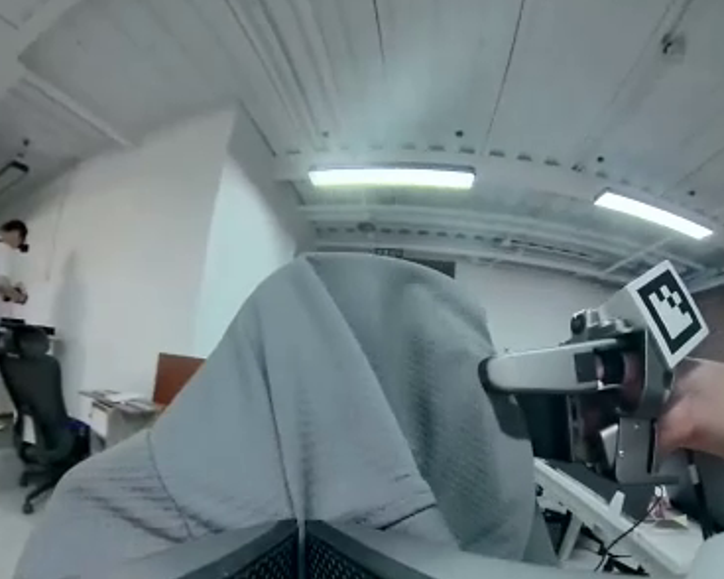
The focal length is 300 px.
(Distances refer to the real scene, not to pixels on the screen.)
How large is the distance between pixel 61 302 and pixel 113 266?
0.774m

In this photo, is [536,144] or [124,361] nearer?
[124,361]

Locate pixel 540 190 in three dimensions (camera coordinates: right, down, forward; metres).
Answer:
(1.516, -0.894, 2.517)

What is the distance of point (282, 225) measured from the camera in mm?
2977

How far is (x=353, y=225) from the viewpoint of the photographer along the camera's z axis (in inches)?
157.71

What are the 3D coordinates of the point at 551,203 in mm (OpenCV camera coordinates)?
(1964, -955, 3040)

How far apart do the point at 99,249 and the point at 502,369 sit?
285.1 cm

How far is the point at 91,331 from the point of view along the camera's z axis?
1.745 m

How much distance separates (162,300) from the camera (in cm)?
171.2

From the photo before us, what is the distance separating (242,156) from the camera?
86.38 inches

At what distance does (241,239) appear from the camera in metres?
2.180

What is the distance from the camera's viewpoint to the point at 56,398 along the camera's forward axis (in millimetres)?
969

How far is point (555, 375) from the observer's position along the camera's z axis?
0.556 ft

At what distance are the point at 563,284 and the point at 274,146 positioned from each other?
4.028 metres

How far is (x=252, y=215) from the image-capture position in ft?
7.793

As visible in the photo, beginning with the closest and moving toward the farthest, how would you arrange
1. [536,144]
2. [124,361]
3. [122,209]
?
[124,361]
[122,209]
[536,144]

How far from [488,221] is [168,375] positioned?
3.341m

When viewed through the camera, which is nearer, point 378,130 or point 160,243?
point 160,243

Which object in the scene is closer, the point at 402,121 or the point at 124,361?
the point at 124,361

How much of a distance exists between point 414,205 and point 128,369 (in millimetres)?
3184

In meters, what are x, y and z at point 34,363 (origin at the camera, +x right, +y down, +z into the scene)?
(-1.605, 0.251, 0.904)

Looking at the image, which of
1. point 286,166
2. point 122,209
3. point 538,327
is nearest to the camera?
point 122,209

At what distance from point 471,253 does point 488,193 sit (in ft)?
3.282
